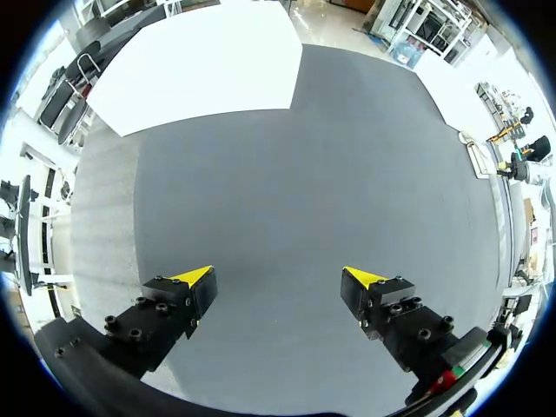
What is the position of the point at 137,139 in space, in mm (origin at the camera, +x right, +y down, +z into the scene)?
(-294, -141, 284)

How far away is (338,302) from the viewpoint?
25.2cm

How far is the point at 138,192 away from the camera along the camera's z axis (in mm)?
263

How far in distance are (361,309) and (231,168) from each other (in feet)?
0.87

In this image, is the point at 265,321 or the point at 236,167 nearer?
the point at 265,321

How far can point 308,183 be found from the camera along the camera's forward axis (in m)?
0.29

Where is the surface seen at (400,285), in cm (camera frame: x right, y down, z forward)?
(6.0, 3.8, 6.9)

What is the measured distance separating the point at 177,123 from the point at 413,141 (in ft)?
1.74

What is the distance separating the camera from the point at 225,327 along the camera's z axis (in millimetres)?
231

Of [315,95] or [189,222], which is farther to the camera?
[315,95]

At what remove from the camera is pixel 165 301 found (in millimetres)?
61

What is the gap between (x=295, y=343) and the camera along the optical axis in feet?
0.76

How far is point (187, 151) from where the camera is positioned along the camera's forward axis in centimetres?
28.6

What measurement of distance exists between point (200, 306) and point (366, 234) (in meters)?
0.27

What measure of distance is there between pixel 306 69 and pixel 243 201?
359 millimetres

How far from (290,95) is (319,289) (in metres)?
0.33

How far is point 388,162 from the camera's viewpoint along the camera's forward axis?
0.32 m

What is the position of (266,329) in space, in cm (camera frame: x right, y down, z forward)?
(-1.8, 18.8, 23.6)

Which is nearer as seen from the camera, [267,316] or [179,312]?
[179,312]

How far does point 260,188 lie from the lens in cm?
28.2

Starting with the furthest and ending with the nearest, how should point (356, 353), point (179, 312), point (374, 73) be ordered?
point (374, 73)
point (356, 353)
point (179, 312)

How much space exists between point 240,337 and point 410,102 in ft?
2.33

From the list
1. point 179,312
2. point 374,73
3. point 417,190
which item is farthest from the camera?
point 374,73
